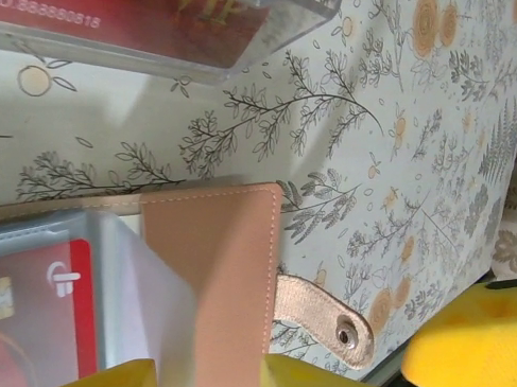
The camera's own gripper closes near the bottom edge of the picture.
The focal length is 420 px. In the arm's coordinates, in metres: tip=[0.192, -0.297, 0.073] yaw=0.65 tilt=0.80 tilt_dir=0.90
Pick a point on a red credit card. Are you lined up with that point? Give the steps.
Red credit card: pixel (149, 12)
Going straight down, the gripper lands at: (106, 314)
Offset right in the image ≈ 0.016 m
Offset up in the image ≈ 0.083 m
Image right, in the arm's axes = (cos(yaw), sin(yaw)) = (cos(0.65), sin(0.65)) = (0.796, 0.605)
Image up, in the arm's axes = (-sin(yaw), cos(yaw)) = (-0.605, 0.796)
Move = offset right × image right + offset up × image up = 0.016 × (0.796, 0.605) + 0.083 × (-0.605, 0.796) = (-0.037, 0.076) m
Target = tip + move = (0.192, -0.297) + (-0.037, 0.076) = (0.155, -0.221) m
Length of the move = √((-0.037)² + 0.076²) = 0.085 m
Lined up (within 0.02 m)? 0.085 ≥ 0.02, so no
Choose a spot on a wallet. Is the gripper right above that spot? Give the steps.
Wallet: pixel (214, 234)
Going straight down, the gripper lands at: (106, 314)
Offset right in the image ≈ 0.043 m
Offset up in the image ≈ 0.017 m
Image right, in the arm's axes = (cos(yaw), sin(yaw)) = (cos(0.65), sin(0.65)) = (0.796, 0.605)
Image up, in the arm's axes = (-sin(yaw), cos(yaw)) = (-0.605, 0.796)
Move = offset right × image right + offset up × image up = 0.043 × (0.796, 0.605) + 0.017 × (-0.605, 0.796) = (0.024, 0.040) m
Target = tip + move = (0.192, -0.297) + (0.024, 0.040) = (0.216, -0.257) m
Length of the move = √(0.024² + 0.040²) = 0.047 m
Lined up (within 0.02 m)? 0.047 ≥ 0.02, so no
